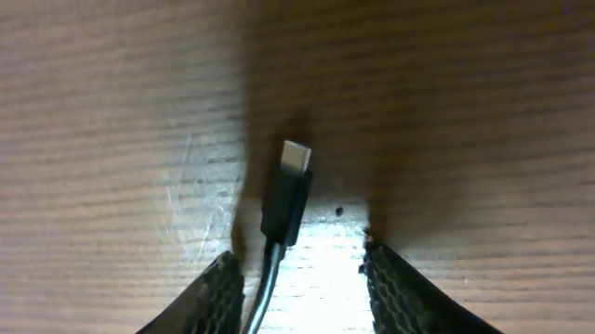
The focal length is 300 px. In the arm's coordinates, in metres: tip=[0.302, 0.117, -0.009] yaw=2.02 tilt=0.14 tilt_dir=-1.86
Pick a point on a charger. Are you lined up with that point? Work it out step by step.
Charger: at (285, 200)
Going straight down, the gripper lands at: (294, 271)
Error right in the image ≈ -0.002 m
Error up in the image ≈ 0.028 m
Image right, in the arm's axes = (cos(yaw), sin(yaw)) = (cos(2.02), sin(2.02)) = (-0.434, 0.901)
Image up, in the arm's axes = (-sin(yaw), cos(yaw)) = (-0.901, -0.434)
Move = error right * image right + error up * image up = -0.002 * (-0.434, 0.901) + 0.028 * (-0.901, -0.434) = (-0.024, -0.014) m
Target = tip + move = (0.302, 0.117) + (-0.024, -0.014) = (0.278, 0.103) m
Length of the move = sqrt((-0.024)^2 + (-0.014)^2) = 0.028 m
Lined up (within 0.02 m)? 0.028 >= 0.02, so no
